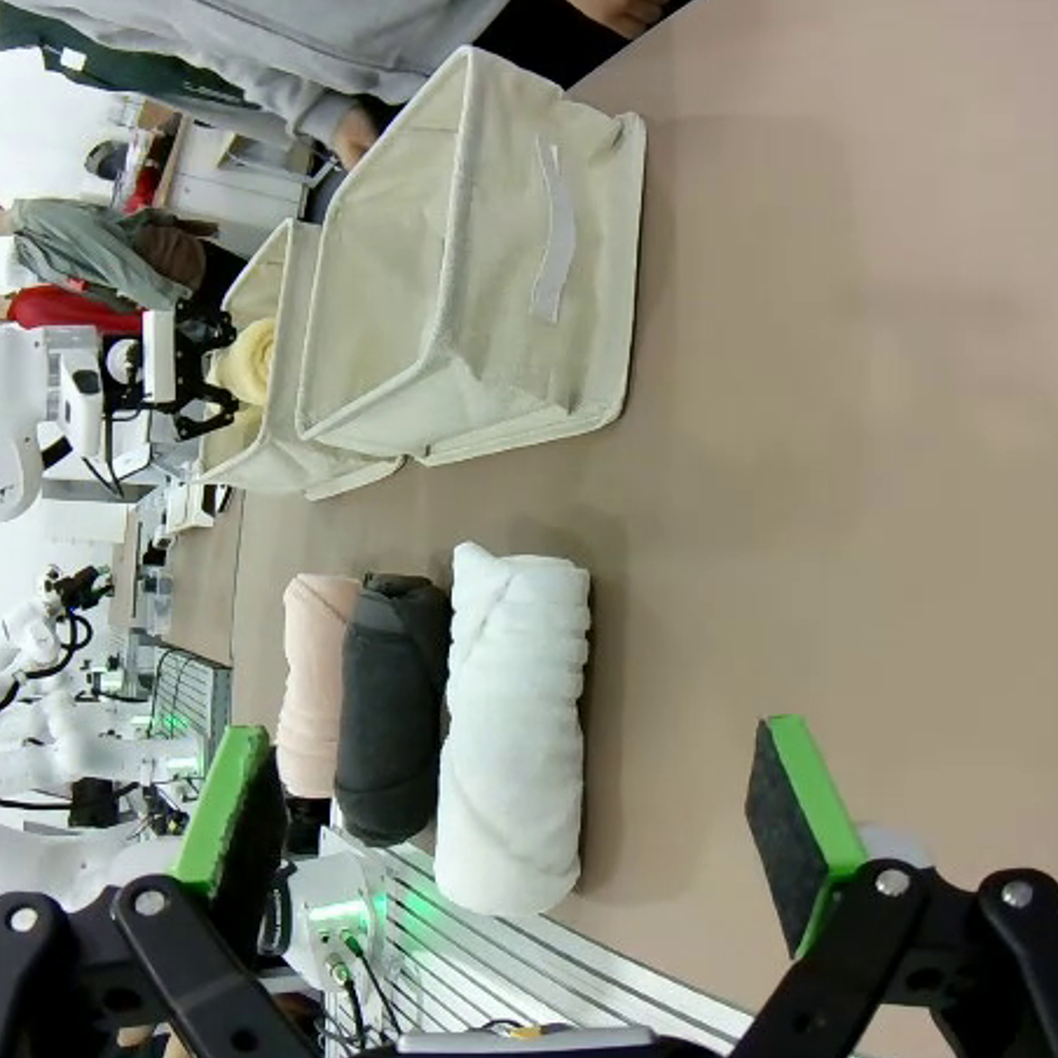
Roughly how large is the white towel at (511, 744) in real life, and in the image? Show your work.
Real size ≈ 20.6 cm
Edge pixels: (505, 913), (519, 558)
Apparent size = √((519 - 505)² + (913 - 558)²) = 355 px
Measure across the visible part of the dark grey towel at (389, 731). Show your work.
Real size ≈ 21.0 cm
Edge pixels: (381, 844), (401, 576)
Apparent size = √((401 - 381)² + (844 - 576)²) = 269 px
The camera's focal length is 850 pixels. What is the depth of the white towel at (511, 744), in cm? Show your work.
Depth = focal length · real size / apparent size = 850 · 20.6 / 355 = 49.3 cm
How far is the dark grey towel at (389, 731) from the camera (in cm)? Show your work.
Depth = focal length · real size / apparent size = 850 · 21.0 / 269 = 66.4 cm
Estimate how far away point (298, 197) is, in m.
3.677
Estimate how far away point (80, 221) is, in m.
2.376
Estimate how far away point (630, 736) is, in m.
0.468
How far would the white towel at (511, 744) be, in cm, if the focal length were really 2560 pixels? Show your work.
Depth = focal length · real size / apparent size = 2560 · 20.6 / 355 = 148.6 cm
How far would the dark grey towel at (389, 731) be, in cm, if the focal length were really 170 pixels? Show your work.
Depth = focal length · real size / apparent size = 170 · 21.0 / 269 = 13.3 cm
